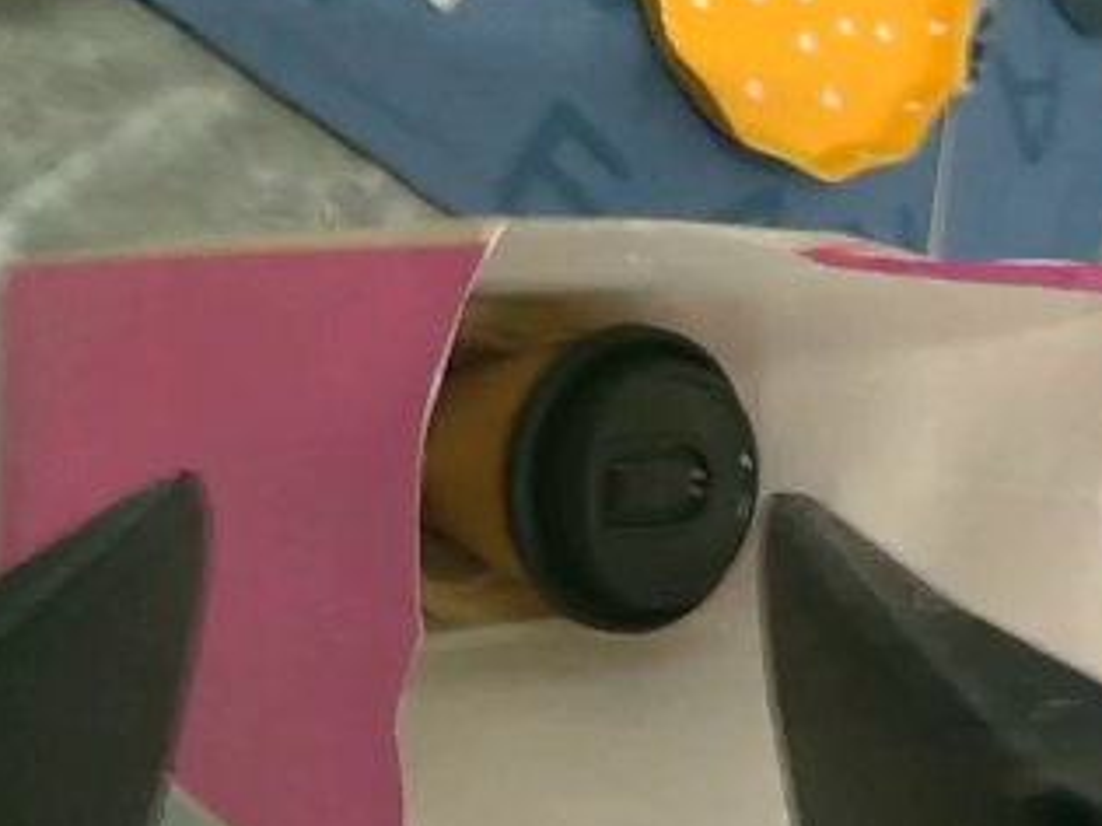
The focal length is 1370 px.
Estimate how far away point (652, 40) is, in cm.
54.9
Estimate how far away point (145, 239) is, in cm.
43.6
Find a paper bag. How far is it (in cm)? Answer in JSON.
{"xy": [1033, 467], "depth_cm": 34.9}
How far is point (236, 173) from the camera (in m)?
0.45
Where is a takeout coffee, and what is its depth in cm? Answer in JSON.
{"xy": [589, 467], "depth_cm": 37.9}
